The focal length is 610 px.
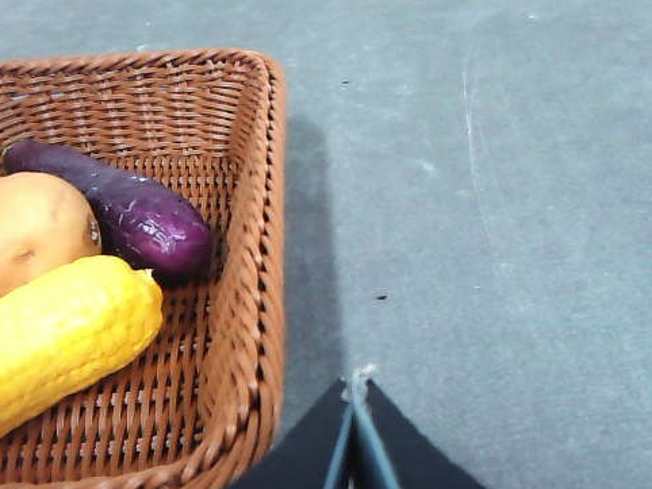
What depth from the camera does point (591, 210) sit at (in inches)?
13.35

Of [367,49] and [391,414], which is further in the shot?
[367,49]

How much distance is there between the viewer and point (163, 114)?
0.369 metres

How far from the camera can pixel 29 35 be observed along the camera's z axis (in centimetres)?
57.0

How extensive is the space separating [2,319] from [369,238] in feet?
0.587

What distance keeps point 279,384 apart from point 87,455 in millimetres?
90

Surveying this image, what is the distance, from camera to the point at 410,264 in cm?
31.2

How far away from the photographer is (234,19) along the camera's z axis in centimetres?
58.7

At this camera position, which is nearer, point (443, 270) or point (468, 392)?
point (468, 392)

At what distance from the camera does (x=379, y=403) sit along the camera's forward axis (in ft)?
0.368

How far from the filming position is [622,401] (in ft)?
0.788

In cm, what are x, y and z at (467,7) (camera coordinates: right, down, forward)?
(13.7, -22.9, 59.5)

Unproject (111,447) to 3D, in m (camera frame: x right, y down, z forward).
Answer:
(-0.078, 0.074, 0.224)

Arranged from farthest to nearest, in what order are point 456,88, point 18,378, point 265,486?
point 456,88
point 18,378
point 265,486

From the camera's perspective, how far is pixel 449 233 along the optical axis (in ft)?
1.080

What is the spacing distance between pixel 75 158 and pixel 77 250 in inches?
2.86

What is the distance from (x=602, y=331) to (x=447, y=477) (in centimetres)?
21.4

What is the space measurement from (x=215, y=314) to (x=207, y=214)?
0.270 ft

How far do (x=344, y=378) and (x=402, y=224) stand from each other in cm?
11.1

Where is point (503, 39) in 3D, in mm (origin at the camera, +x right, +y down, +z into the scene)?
(154, -177, 531)

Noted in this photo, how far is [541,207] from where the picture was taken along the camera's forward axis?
0.344 metres

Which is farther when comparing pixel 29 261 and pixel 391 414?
pixel 29 261

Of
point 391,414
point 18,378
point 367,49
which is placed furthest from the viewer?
point 367,49
